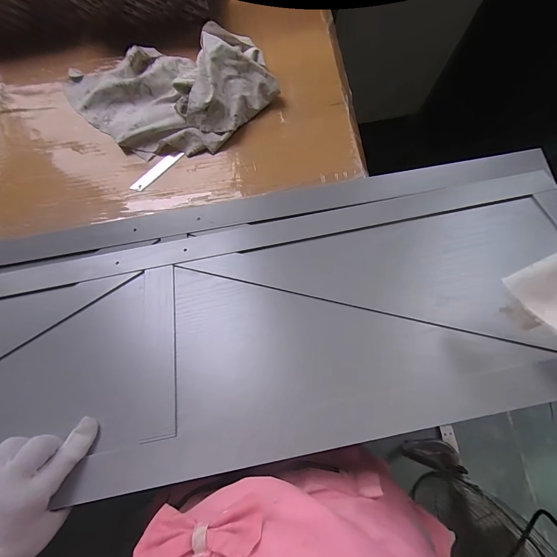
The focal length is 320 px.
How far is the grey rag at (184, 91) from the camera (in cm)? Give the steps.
Edges: (78, 113), (263, 53)
True span ≈ 32.0 cm
Span in the image = √((263 - 78)² + (113 - 53)²) = 194 px
Depth = focal length · true span / span in the image = 320 · 32.0 / 194 = 52.8 cm
